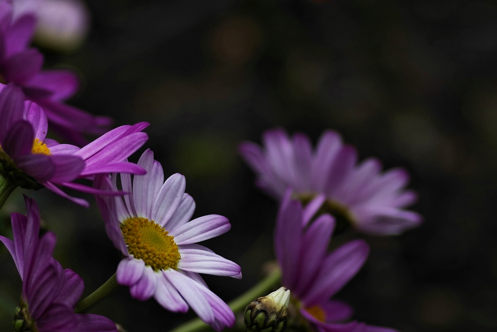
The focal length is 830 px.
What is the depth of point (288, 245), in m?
0.212
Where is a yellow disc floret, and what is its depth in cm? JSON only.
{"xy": [150, 243], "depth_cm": 17.6}
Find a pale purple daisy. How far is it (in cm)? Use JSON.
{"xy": [329, 313], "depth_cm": 22.1}
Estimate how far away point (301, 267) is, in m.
0.214
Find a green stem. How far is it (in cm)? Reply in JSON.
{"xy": [194, 329], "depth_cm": 21.0}
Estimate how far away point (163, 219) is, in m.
0.183
